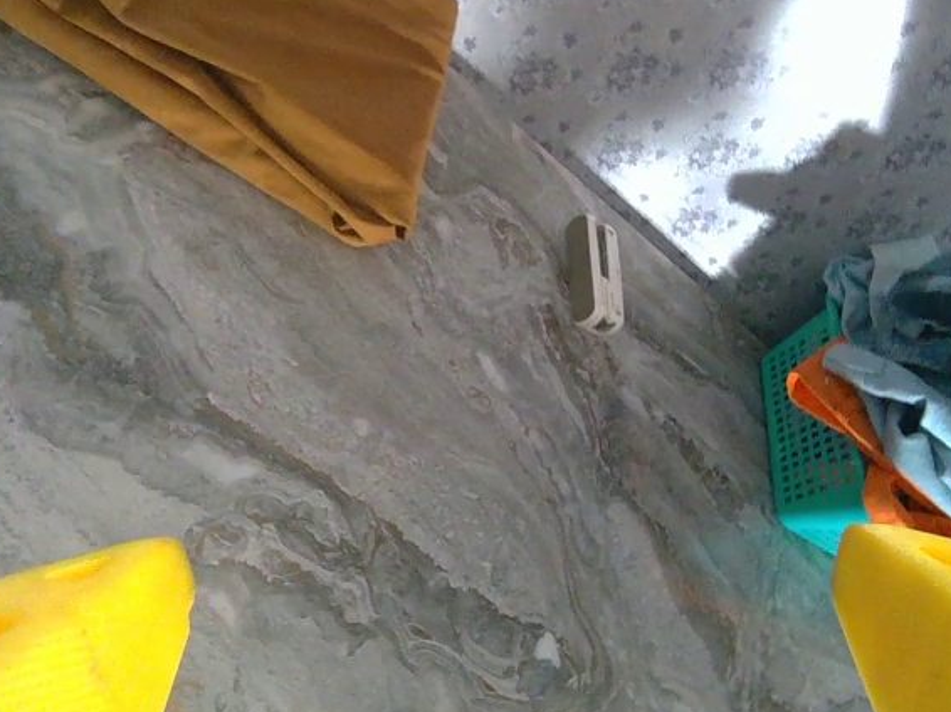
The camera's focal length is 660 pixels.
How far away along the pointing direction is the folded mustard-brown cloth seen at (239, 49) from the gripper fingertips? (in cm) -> 32.6
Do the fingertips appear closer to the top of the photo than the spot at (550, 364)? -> no
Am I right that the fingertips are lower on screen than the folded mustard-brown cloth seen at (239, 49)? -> yes
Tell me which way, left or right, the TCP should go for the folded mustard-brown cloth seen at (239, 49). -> left
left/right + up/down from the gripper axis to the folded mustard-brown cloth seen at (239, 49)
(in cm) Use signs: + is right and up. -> (-15.0, 5.0)
